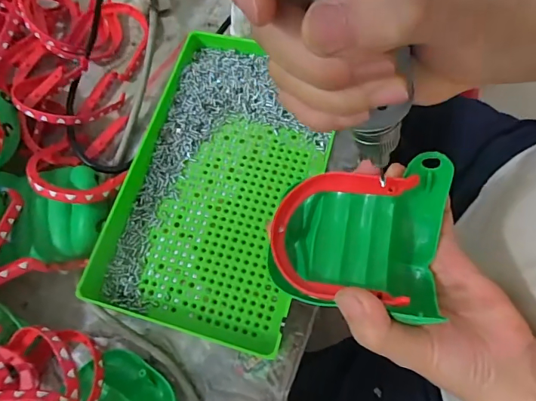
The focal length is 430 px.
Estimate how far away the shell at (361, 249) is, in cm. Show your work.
Endpoints: (270, 238), (439, 238)
Physical size: about 9.8 cm
Size in pixels = 439 - 270 = 169 px
Distance = focal length * physical size / size in pixels = 430 * 9.8 / 169 = 24.9 cm
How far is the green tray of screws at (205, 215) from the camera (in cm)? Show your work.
Endpoints: (258, 44), (168, 326)
Physical size: about 24.3 cm
Size in pixels = sqrt((258 - 168)^2 + (326 - 44)^2) = 296 px
Distance = focal length * physical size / size in pixels = 430 * 24.3 / 296 = 35.3 cm
